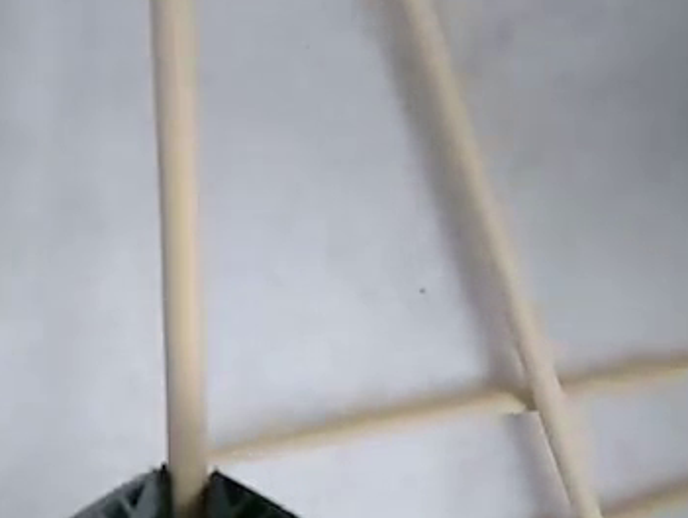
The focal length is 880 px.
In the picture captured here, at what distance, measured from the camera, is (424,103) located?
0.161m

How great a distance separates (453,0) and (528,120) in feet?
0.083

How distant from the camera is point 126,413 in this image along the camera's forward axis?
0.177m

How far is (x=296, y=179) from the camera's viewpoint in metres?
0.163

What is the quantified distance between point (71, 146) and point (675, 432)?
0.138 metres

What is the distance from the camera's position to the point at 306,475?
0.189m

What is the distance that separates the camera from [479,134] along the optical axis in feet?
0.541

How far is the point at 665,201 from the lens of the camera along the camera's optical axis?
6.90 inches

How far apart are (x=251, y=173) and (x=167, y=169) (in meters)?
0.015

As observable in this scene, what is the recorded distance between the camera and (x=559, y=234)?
0.573ft

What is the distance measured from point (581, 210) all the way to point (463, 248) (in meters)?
0.022

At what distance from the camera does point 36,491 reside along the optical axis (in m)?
0.182

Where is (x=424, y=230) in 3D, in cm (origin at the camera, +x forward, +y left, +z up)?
(17.1, -1.5, 0.5)

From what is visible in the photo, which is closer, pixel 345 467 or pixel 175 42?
pixel 175 42

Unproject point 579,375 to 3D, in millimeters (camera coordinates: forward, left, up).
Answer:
(188, -48, -24)

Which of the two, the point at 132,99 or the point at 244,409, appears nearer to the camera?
the point at 132,99

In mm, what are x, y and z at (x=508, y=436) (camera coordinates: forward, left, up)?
(191, -35, -38)

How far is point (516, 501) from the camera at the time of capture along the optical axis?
199 mm

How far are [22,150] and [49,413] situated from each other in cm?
5.5

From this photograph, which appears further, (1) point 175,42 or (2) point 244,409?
(2) point 244,409

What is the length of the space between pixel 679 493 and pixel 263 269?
0.354ft
